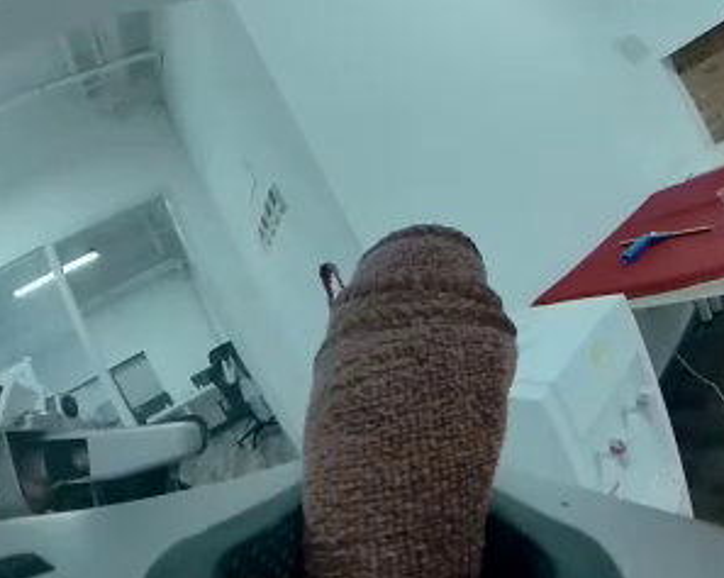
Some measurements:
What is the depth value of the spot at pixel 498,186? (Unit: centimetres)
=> ~108.8 cm.
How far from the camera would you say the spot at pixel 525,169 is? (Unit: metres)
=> ~1.151 m.
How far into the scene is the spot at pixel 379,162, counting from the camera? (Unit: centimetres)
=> ~94.3 cm.
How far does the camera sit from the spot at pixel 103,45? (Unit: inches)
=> ~79.2 in.
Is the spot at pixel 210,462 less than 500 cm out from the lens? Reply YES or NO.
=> YES.
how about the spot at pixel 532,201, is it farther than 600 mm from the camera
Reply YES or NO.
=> YES.
